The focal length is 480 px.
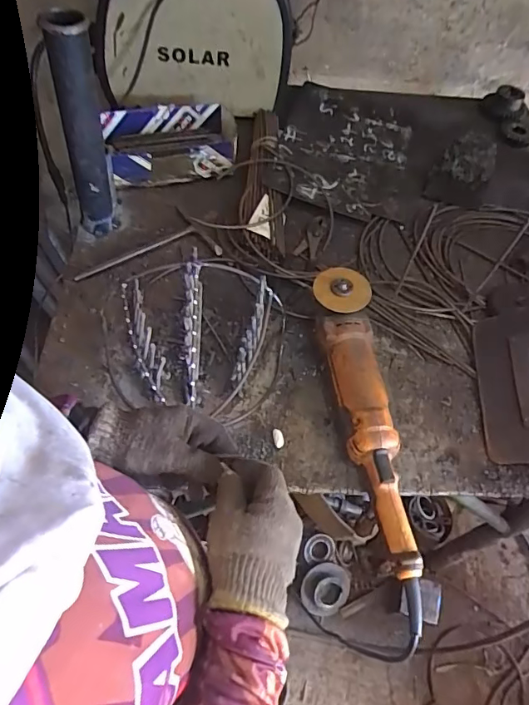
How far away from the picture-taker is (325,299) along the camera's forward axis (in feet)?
2.045

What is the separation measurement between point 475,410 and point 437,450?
90 mm

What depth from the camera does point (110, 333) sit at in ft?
2.113

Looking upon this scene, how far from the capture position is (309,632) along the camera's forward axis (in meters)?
1.228

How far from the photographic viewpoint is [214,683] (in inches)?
13.52

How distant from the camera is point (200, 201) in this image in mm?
816

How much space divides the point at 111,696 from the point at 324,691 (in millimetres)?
1172

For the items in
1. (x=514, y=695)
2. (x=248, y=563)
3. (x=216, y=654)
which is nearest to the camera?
(x=216, y=654)

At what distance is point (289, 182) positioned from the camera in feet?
2.647

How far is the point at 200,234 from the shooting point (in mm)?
762

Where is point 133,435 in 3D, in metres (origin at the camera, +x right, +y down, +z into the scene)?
(-0.127, 0.080, 0.459)

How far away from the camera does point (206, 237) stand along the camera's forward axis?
0.761 m

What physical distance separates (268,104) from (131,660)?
91.4 cm

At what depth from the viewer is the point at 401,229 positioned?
0.826m

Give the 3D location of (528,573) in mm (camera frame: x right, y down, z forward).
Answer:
(756, 632, 1377)

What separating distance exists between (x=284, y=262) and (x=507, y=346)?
342 mm

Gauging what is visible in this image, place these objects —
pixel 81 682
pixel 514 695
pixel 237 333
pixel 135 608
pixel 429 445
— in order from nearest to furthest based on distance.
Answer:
pixel 81 682, pixel 135 608, pixel 429 445, pixel 237 333, pixel 514 695

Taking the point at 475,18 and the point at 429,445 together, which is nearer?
the point at 429,445

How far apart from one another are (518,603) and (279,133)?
1.361 meters

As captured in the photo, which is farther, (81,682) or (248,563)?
(248,563)

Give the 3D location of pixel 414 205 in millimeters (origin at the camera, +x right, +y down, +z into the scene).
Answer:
(267, -262, 853)

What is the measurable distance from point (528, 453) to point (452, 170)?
0.505 m

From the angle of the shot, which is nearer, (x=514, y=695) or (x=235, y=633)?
(x=235, y=633)
